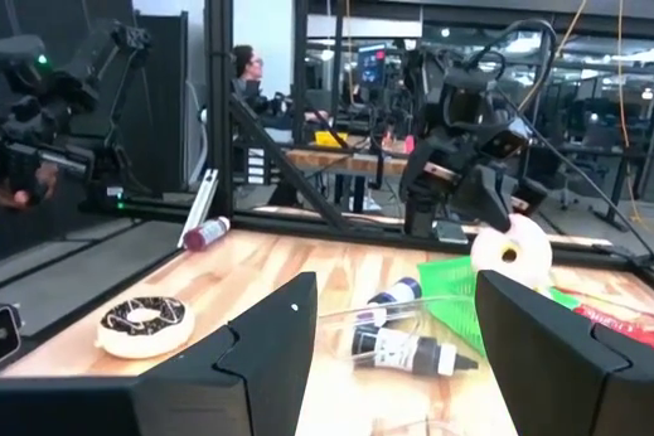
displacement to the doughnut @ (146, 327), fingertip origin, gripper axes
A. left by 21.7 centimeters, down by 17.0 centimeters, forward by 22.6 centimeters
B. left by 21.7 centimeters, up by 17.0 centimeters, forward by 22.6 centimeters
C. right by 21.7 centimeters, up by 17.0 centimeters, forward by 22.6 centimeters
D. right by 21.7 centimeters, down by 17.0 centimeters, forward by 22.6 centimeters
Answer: A. left by 21.7 centimeters, down by 17.0 centimeters, forward by 22.6 centimeters
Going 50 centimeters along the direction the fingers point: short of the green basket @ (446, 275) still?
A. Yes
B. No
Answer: B. No
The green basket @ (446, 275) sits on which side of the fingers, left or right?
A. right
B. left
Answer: A. right
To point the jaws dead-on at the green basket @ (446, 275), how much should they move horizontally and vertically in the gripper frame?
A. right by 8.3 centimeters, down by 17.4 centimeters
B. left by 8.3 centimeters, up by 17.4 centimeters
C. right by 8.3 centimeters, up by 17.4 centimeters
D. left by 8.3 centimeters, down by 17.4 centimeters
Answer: A. right by 8.3 centimeters, down by 17.4 centimeters
